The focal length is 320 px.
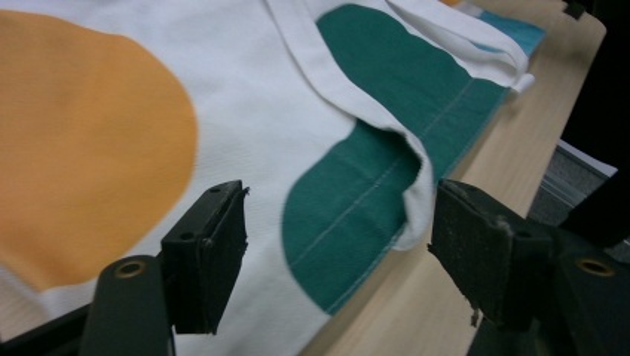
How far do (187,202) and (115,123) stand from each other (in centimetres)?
6.2

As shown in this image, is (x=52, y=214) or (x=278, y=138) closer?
(x=52, y=214)

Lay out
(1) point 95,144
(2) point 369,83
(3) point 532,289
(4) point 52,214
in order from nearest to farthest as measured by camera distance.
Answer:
(3) point 532,289 → (4) point 52,214 → (1) point 95,144 → (2) point 369,83

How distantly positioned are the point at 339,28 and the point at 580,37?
32.0 centimetres

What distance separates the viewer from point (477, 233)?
0.078 m

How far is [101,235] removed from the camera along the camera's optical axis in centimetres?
14.2

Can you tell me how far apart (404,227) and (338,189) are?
0.043 metres

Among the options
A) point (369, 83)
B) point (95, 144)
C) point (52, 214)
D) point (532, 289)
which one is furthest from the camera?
point (369, 83)

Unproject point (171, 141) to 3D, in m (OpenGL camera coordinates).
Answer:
(-0.078, 0.020, -0.176)

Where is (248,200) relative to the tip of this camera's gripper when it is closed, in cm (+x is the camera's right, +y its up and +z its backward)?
(-4.4, -0.4, -5.5)

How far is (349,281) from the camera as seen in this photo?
156mm

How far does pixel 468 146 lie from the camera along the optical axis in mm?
226

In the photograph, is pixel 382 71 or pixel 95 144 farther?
pixel 382 71

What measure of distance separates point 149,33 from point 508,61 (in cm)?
28.7

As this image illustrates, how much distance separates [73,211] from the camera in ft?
0.472

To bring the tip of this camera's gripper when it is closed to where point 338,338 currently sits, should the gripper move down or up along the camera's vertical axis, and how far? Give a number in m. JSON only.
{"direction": "down", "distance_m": 0.063}

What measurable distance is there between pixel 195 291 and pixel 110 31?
22.2cm

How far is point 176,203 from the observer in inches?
6.25

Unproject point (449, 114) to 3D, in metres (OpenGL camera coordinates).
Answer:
(0.101, 0.048, -0.241)

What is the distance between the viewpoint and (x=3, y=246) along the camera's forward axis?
0.130m

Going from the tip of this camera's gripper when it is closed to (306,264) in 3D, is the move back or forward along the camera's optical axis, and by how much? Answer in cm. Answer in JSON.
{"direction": "forward", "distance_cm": 4.2}

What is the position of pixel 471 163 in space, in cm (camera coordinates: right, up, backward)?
(10.8, 1.0, -22.2)

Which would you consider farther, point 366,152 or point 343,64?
point 343,64

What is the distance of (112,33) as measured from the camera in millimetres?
213

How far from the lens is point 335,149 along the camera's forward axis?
199mm

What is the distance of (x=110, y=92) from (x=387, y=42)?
213mm

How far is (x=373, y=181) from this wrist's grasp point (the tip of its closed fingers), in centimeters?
8.1
